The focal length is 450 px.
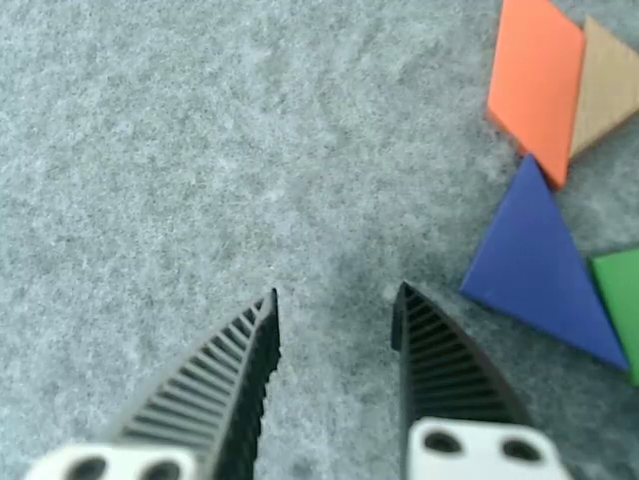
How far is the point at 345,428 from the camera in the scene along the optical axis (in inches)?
5.94

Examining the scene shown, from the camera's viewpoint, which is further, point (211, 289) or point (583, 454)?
point (211, 289)

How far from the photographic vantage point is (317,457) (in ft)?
0.50

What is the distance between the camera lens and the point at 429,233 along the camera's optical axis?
0.501ft

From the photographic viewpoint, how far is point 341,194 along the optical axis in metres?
0.16

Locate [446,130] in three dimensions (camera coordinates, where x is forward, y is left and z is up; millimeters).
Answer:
(153, -46, 35)

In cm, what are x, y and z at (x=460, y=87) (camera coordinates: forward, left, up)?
(15.7, -5.2, 5.1)

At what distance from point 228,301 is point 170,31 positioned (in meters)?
0.12

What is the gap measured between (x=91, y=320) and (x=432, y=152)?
0.15m

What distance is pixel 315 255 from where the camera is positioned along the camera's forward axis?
161 millimetres

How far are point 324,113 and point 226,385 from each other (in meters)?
0.10

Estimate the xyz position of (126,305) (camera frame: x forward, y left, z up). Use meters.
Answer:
(0.180, 0.072, -0.027)

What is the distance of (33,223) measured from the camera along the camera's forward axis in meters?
0.20

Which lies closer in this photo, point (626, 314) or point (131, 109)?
point (626, 314)

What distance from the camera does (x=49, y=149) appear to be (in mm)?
205

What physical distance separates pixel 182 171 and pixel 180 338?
0.212 ft

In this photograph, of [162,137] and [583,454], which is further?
[162,137]

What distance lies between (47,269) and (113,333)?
4.3 cm

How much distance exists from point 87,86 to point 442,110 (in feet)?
0.51

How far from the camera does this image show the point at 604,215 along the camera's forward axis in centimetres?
13.9

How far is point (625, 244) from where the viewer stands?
13.7 centimetres
